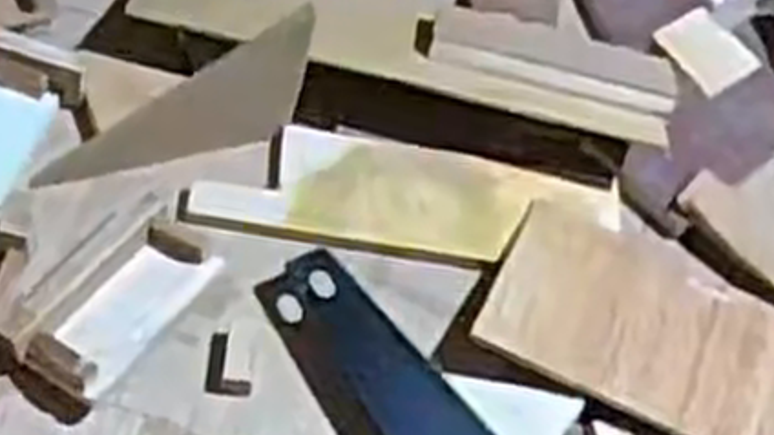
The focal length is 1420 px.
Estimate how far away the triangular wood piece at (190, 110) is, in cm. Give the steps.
Opposite edges: (29, 184), (313, 9)
Actual size ≈ 21.4 cm
Size in the image = √((313 − 29)² + (184 − 9)²) = 334 px
Depth = focal length × actual size ÷ size in the image = 1420 × 21.4 ÷ 334 = 91.0 cm
